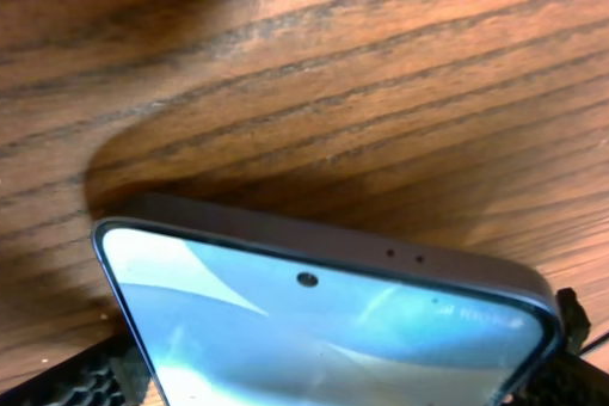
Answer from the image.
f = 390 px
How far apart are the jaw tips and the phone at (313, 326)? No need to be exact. 2 centimetres.
